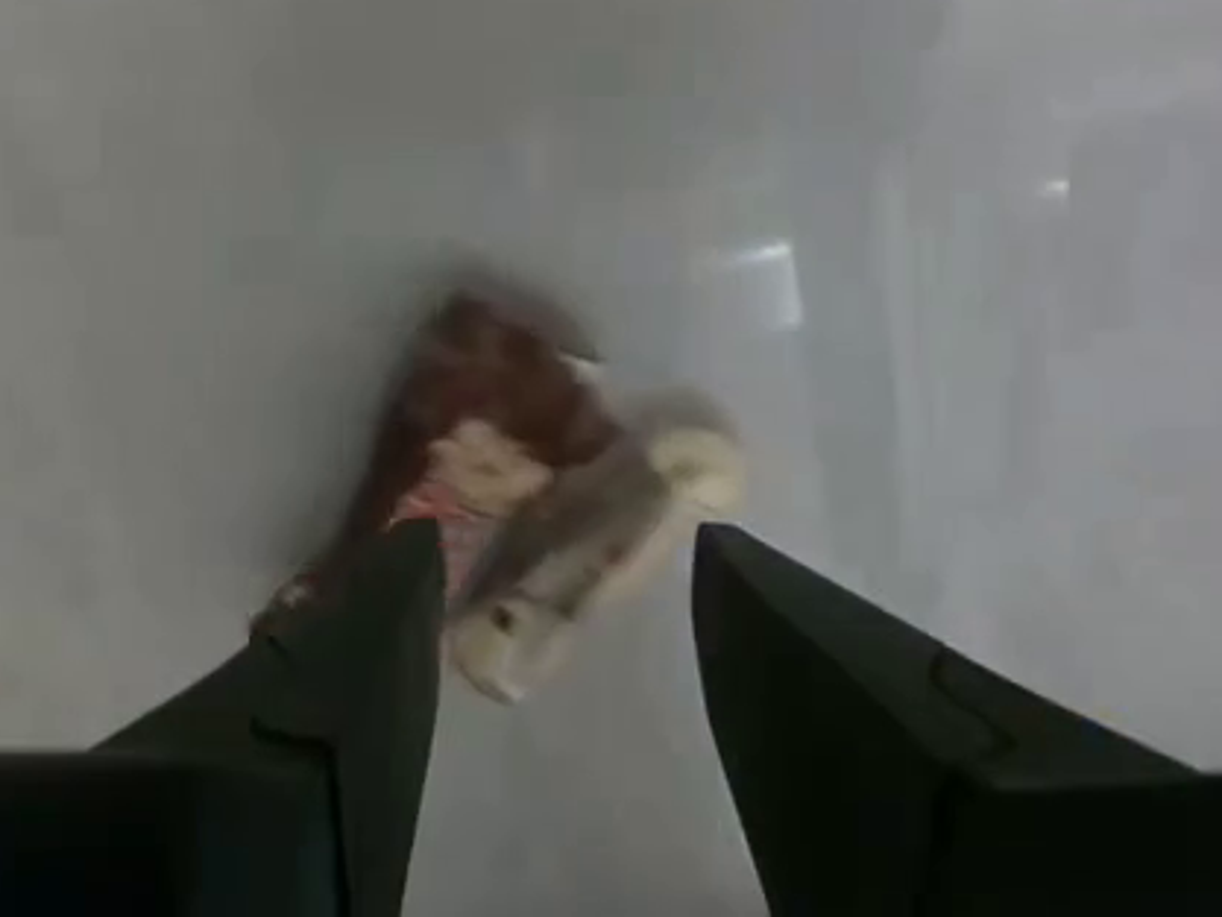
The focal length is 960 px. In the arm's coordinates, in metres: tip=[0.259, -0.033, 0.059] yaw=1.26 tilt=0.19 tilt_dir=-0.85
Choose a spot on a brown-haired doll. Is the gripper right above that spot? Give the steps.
Brown-haired doll: pixel (482, 423)
Going straight down, the gripper lands at: (587, 313)
Error right in the picture ≈ -0.017 m
Error up in the picture ≈ -0.013 m
Picture right, in the arm's axes = (cos(yaw), sin(yaw)) = (cos(1.26), sin(1.26)) = (0.306, 0.952)
Picture up, in the arm's axes = (-sin(yaw), cos(yaw)) = (-0.952, 0.306)
Move = error right · picture right + error up · picture up = -0.017 · (0.306, 0.952) + (-0.013) · (-0.952, 0.306) = (0.007, -0.020) m
Target = tip + move = (0.259, -0.033) + (0.007, -0.020) = (0.266, -0.053) m
Distance to move = √(0.007² + (-0.020)²) = 0.021 m
Lined up (within 0.02 m)? 0.021 ≥ 0.02, so no
